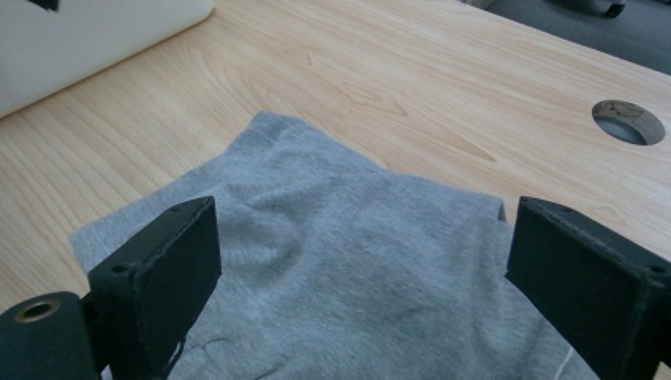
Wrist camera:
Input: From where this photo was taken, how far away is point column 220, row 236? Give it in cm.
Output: 15.6
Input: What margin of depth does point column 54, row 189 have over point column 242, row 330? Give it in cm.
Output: 8.3
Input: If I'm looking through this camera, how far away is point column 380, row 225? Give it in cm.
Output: 15.5
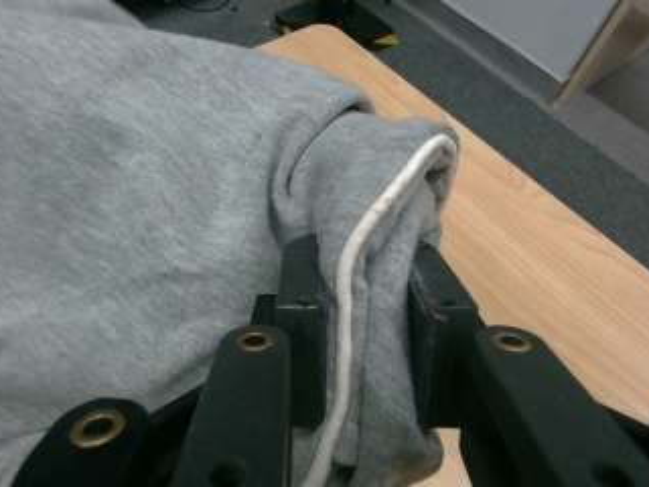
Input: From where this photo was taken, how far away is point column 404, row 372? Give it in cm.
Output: 8.0
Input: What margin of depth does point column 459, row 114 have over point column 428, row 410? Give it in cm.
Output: 127.0
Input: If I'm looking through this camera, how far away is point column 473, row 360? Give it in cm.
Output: 6.8
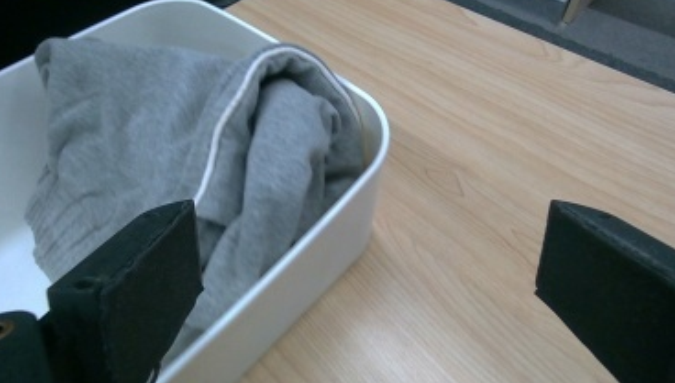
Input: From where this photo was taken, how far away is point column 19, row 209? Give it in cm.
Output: 25.5
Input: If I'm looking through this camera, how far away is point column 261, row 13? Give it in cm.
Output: 40.8
